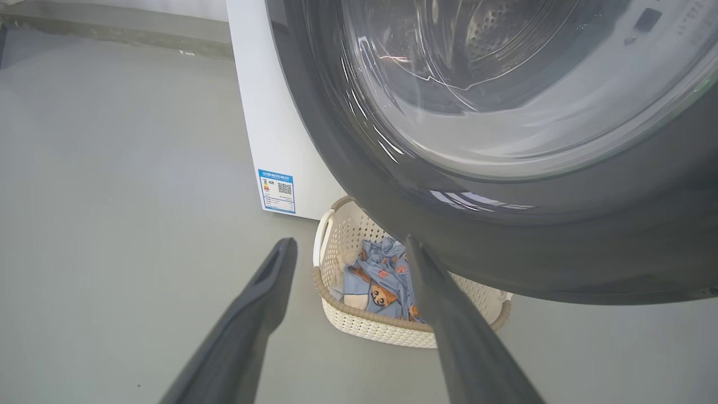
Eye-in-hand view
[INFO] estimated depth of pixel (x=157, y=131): 74.9 centimeters
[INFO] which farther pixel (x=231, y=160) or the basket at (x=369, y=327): pixel (x=231, y=160)
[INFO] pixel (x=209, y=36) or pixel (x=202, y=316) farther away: pixel (x=209, y=36)
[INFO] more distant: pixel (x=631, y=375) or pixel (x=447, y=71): pixel (x=631, y=375)
